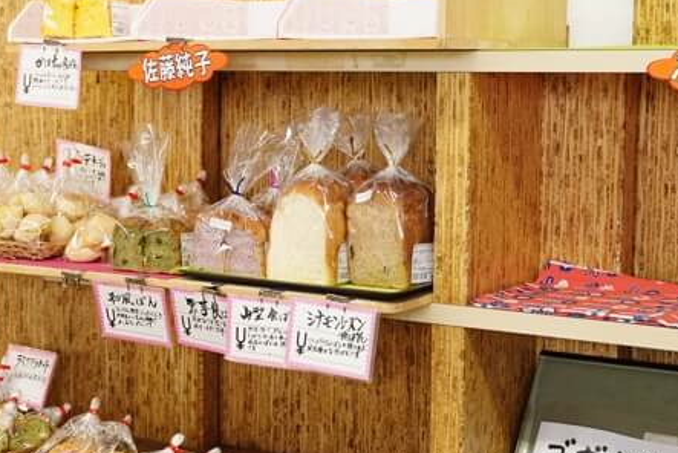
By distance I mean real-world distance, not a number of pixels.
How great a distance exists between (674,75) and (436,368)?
0.66m

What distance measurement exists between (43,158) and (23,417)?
0.56 metres

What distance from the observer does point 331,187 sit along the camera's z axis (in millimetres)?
2510

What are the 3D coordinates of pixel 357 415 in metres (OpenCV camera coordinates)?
(0.04, 0.38, 2.87)

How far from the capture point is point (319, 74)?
2817mm

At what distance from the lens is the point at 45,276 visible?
2.82 meters

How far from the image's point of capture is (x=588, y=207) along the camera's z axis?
259cm

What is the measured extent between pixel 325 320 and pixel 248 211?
29 cm

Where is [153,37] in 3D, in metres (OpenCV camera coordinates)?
(-0.34, -0.35, 2.62)

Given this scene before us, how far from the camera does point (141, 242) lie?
104 inches

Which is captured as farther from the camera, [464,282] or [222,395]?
[222,395]

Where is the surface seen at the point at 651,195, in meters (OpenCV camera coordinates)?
(0.54, -0.05, 2.56)

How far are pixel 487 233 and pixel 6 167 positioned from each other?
1120 mm

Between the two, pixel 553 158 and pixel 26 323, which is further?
pixel 26 323

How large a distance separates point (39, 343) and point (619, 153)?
1.38 meters

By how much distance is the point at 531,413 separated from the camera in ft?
8.64

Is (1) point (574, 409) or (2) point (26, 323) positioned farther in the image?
(2) point (26, 323)

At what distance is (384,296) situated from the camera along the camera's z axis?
2395 millimetres

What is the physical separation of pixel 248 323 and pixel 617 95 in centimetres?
75

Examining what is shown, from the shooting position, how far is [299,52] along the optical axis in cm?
251

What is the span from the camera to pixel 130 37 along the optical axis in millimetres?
2659
